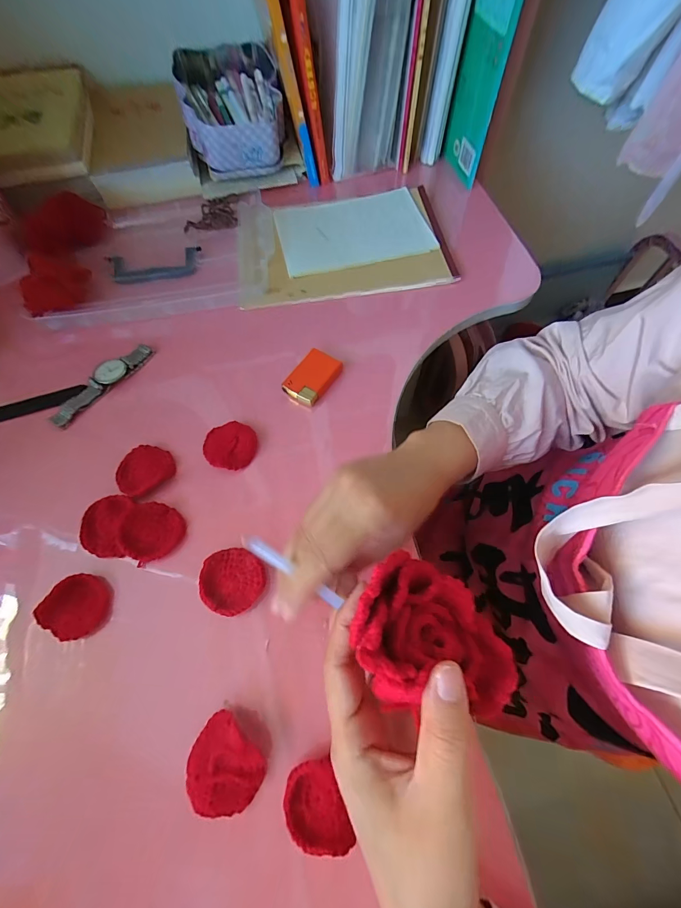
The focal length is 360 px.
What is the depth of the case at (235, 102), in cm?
51.5
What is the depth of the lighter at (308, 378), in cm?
36.0
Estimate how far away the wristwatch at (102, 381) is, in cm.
36.8
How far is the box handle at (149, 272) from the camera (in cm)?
43.9
